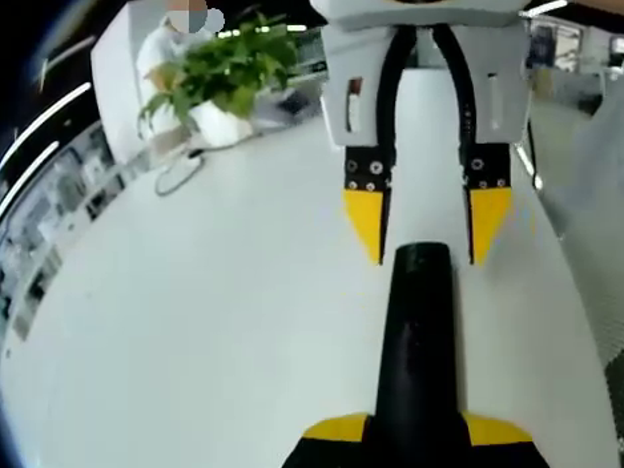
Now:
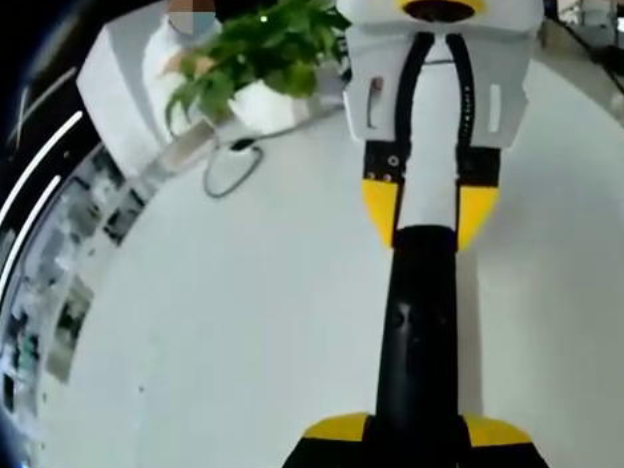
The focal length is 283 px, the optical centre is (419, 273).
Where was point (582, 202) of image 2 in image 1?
hidden
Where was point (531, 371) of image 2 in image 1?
[252, 334]
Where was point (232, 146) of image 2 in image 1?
[189, 154]
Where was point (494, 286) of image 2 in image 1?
[265, 269]
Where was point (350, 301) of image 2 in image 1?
[188, 271]
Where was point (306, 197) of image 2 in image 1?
[207, 200]
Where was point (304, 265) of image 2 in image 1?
[180, 247]
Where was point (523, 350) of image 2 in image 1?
[256, 317]
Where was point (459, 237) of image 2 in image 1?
moved
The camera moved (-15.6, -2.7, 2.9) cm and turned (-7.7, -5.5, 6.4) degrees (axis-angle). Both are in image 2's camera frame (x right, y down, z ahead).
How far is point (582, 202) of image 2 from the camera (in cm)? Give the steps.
Same point in image 1: hidden, so can't triangulate
Estimated depth ≈ 21.4 cm
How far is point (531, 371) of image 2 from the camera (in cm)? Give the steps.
Same point in image 1: (252, 334)
Lens distortion: too large to triangulate
Estimated depth ≈ 14.8 cm
